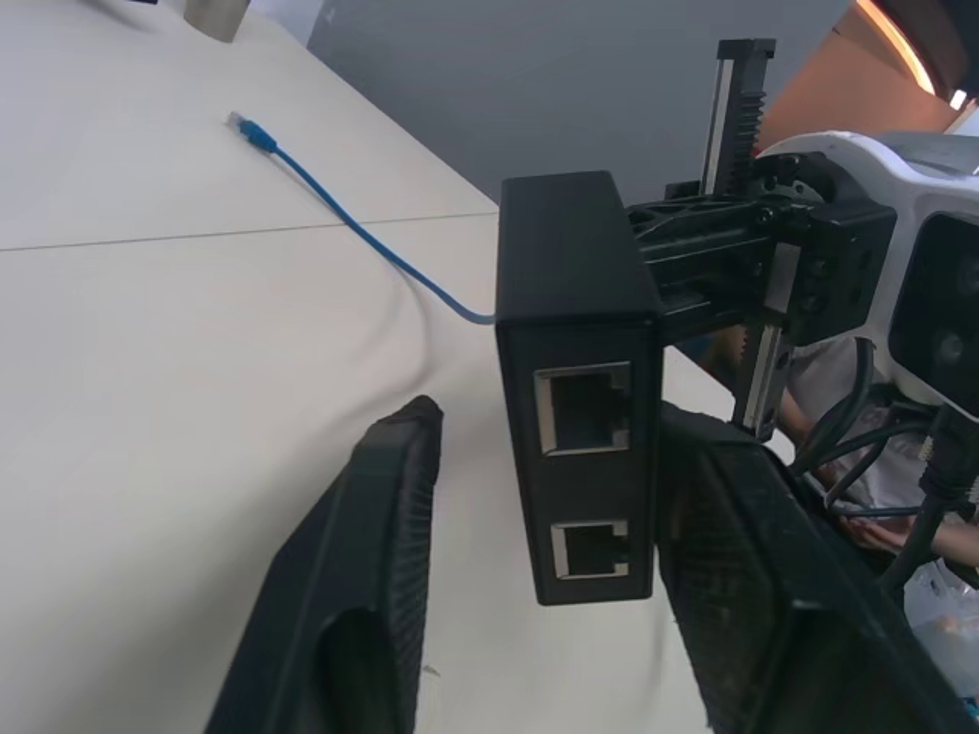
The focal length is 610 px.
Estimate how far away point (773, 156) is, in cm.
16.1
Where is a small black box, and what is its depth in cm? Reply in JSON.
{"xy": [575, 376], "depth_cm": 8.0}
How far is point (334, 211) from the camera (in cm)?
41.2
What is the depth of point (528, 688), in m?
0.201
